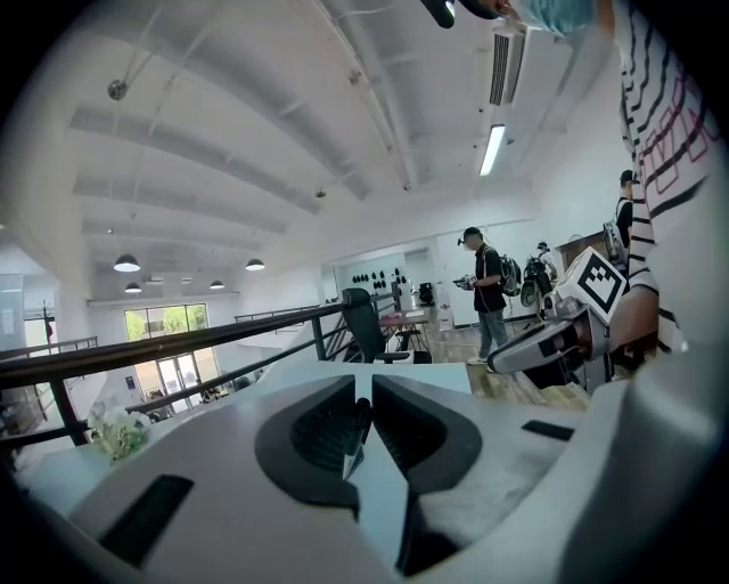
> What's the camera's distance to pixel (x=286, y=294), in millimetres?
5579 millimetres.
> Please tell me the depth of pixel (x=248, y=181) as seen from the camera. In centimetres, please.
276.9 centimetres.
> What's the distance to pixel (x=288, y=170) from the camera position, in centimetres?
300.5 centimetres.
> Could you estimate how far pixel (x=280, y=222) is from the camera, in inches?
196.0 inches.
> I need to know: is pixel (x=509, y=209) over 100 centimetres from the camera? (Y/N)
Y.
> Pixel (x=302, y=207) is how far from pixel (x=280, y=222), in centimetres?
121.4 centimetres.
